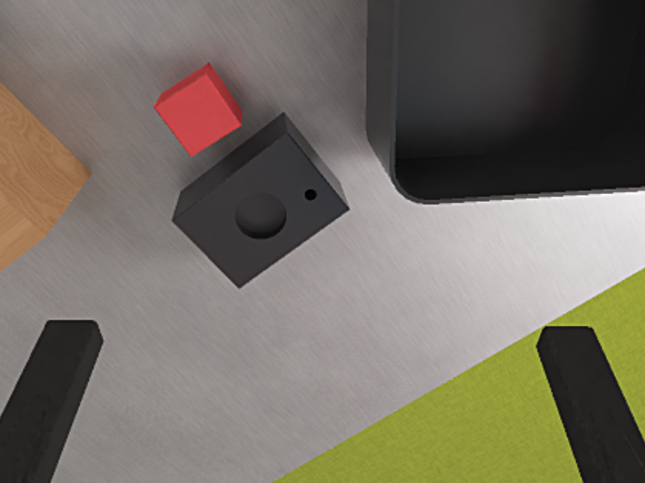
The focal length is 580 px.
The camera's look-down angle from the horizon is 62 degrees.
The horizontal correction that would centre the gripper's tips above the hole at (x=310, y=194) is 0.04 meters.
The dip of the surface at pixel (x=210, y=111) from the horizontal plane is 0 degrees.
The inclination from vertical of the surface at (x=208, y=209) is 90 degrees.
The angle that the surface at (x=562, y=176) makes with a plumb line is 0 degrees.
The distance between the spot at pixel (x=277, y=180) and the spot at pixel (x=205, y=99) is 0.05 meters.
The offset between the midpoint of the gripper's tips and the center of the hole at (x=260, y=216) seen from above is 0.05 meters.
